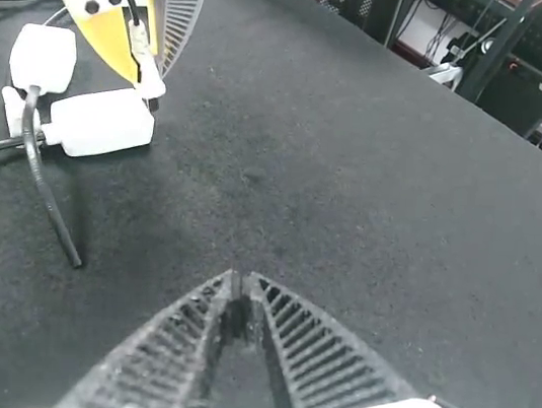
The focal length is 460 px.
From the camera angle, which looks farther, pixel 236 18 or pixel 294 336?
pixel 236 18

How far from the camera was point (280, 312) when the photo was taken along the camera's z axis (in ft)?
0.378

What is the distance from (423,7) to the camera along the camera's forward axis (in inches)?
76.77

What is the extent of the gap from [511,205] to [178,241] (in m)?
0.237

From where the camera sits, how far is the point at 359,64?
400mm

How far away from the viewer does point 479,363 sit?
0.782 feet

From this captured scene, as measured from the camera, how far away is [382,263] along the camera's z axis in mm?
263

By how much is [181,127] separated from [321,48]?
0.173 meters

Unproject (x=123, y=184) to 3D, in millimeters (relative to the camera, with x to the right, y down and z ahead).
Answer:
(-81, -11, 254)

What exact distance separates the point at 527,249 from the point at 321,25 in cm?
26.5

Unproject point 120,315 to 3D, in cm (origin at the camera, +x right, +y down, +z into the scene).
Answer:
(-6.7, 5.0, 20.8)

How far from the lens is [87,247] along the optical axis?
8.87 inches

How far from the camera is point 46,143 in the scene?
25.4 cm

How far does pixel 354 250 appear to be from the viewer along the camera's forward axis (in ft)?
0.868

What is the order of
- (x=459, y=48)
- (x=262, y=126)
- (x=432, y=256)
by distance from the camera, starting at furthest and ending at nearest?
(x=459, y=48) → (x=262, y=126) → (x=432, y=256)

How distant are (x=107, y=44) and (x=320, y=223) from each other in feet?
0.478

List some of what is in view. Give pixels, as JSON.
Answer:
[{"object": "black cord", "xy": [46, 191]}]

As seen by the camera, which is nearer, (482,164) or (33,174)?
(33,174)
